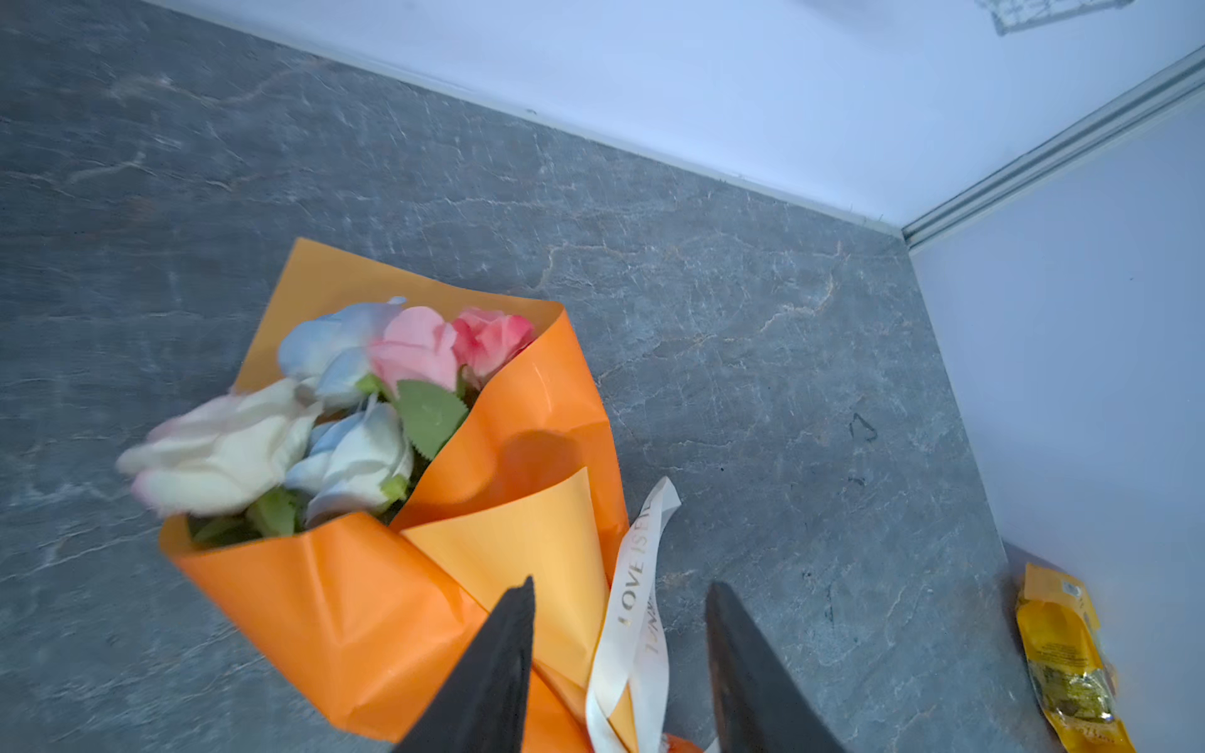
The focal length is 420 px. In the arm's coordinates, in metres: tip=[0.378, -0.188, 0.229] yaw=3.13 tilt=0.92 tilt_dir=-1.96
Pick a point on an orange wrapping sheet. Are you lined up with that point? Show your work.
Orange wrapping sheet: pixel (358, 602)
Where the gripper would land if lowered vertically: (496, 581)
Error right in the image ≈ -0.052 m
Error up in the image ≈ -0.006 m
Image right, in the arm's axes = (cos(yaw), sin(yaw)) = (cos(3.13), sin(3.13)) = (-1.000, 0.012)
Image up, in the arm's axes = (-sin(yaw), cos(yaw)) = (-0.012, -1.000)
Move = error right × image right + error up × image up = -0.052 × (-1.000, 0.012) + (-0.006) × (-0.012, -1.000) = (0.052, 0.005) m
Goal = tip + move = (0.378, -0.188) + (0.052, 0.005) = (0.430, -0.183) m
Distance to move = √(0.052² + 0.005²) = 0.052 m
Lined up (within 0.02 m)? 0.052 ≥ 0.02, so no
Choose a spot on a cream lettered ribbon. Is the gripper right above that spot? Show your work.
Cream lettered ribbon: pixel (629, 657)
Where the gripper would land if lowered vertically: (496, 581)
Error right in the image ≈ 0.063 m
Error up in the image ≈ -0.032 m
Image right, in the arm's axes = (cos(yaw), sin(yaw)) = (cos(3.13), sin(3.13)) = (-1.000, 0.012)
Image up, in the arm's axes = (-sin(yaw), cos(yaw)) = (-0.012, -1.000)
Move = error right × image right + error up × image up = 0.063 × (-1.000, 0.012) + (-0.032) × (-0.012, -1.000) = (-0.063, 0.033) m
Goal = tip + move = (0.378, -0.188) + (-0.063, 0.033) = (0.315, -0.155) m
Distance to move = √((-0.063)² + 0.033²) = 0.071 m
Lined up (within 0.02 m)? 0.071 ≥ 0.02, so no
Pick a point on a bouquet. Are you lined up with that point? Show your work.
Bouquet: pixel (399, 466)
Where the gripper would land if lowered vertically: (496, 581)
Error right in the image ≈ -0.046 m
Error up in the image ≈ 0.045 m
Image right, in the arm's axes = (cos(yaw), sin(yaw)) = (cos(3.13), sin(3.13)) = (-1.000, 0.012)
Image up, in the arm's axes = (-sin(yaw), cos(yaw)) = (-0.012, -1.000)
Move = error right × image right + error up × image up = -0.046 × (-1.000, 0.012) + 0.045 × (-0.012, -1.000) = (0.045, -0.046) m
Goal = tip + move = (0.378, -0.188) + (0.045, -0.046) = (0.423, -0.234) m
Distance to move = √(0.045² + (-0.046)²) = 0.064 m
Lined up (within 0.02 m)? 0.064 ≥ 0.02, so no
